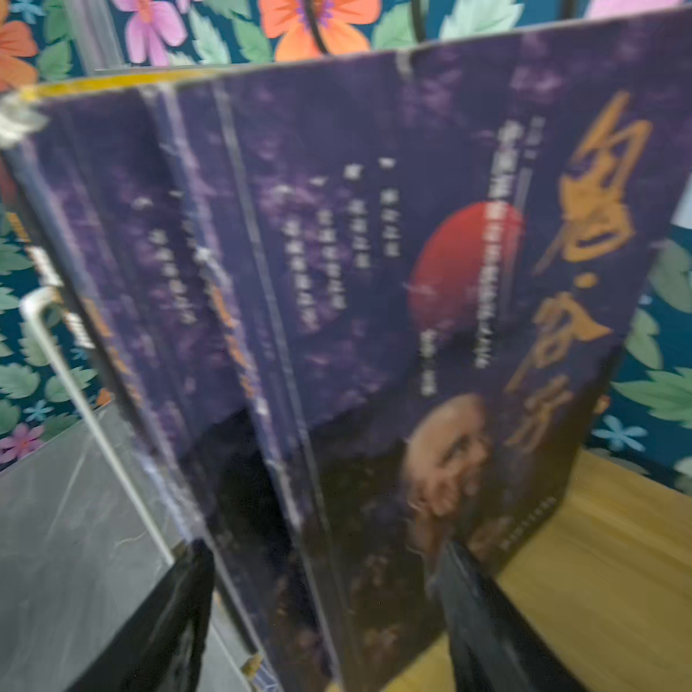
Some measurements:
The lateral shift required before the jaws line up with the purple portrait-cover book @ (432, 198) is 2.8 centimeters right.
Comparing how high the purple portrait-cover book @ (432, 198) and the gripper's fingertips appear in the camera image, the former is higher.
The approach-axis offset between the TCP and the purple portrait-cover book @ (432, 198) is 3.4 centimeters.
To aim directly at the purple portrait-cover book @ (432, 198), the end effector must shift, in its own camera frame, up.
